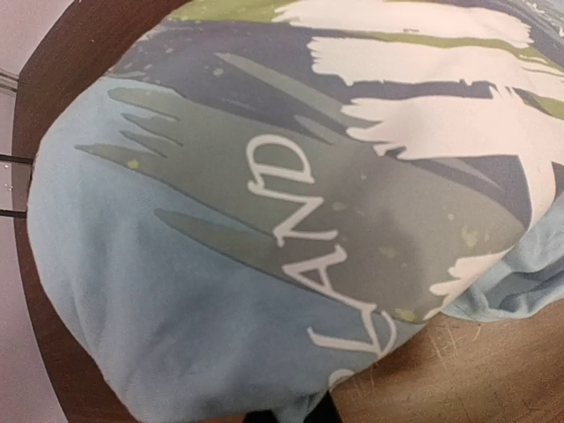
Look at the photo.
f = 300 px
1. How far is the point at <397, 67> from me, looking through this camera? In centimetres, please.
Around 7.5 centimetres
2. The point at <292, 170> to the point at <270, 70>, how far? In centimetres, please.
Around 3.3 centimetres
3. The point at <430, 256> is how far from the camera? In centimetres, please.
Around 6.3 centimetres
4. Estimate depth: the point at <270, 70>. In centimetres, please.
Around 8.0 centimetres
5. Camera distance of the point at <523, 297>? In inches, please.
Around 3.8 inches
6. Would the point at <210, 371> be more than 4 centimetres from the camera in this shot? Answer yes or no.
Yes
